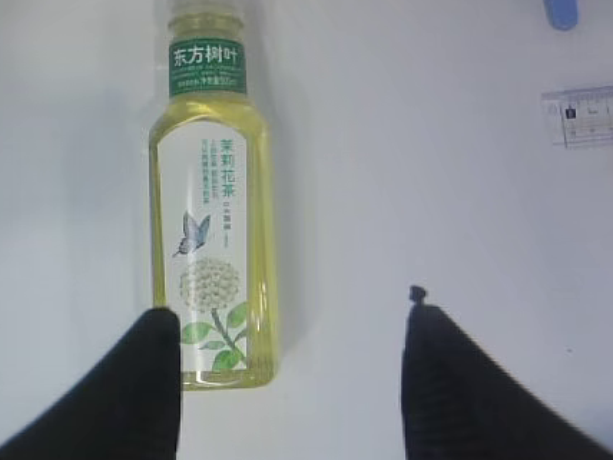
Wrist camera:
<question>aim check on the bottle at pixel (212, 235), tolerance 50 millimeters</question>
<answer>No.</answer>
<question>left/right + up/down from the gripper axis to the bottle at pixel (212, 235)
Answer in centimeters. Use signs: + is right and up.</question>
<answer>-3.6, -7.7</answer>
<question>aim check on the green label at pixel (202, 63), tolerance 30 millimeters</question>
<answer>No.</answer>
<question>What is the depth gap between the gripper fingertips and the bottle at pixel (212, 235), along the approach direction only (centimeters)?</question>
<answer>20.3</answer>
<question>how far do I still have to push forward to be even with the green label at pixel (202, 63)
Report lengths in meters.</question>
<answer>0.253</answer>
